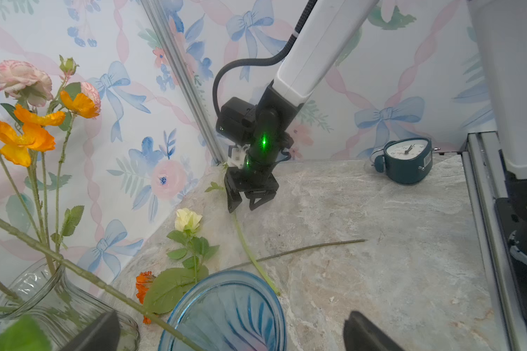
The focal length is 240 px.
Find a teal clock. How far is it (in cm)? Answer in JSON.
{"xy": [405, 161], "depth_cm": 46.5}
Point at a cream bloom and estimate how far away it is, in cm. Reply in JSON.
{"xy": [188, 219], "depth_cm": 62.1}
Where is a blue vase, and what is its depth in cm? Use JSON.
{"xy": [227, 314], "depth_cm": 21.0}
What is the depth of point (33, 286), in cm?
35.2
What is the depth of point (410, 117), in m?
0.550
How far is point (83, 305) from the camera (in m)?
0.384
